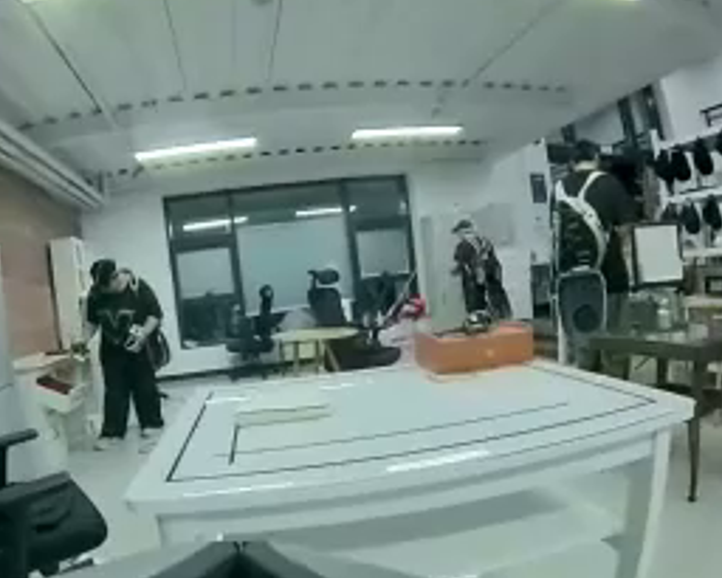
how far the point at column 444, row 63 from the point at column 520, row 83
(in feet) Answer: Somewhere around 3.5 ft.
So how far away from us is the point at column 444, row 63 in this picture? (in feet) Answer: It's 12.3 ft away.
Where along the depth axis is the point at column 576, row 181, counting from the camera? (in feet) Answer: Depth: 9.4 ft.
